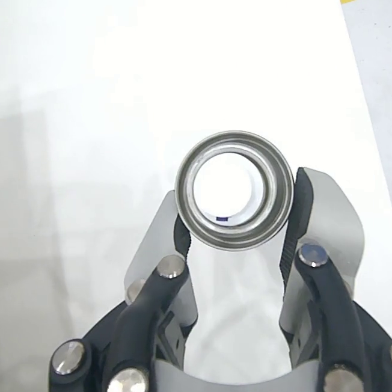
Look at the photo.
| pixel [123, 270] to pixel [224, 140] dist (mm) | 154 |
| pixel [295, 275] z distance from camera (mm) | 78 |
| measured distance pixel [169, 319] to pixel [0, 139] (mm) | 235 |
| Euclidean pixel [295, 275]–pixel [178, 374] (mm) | 36 |
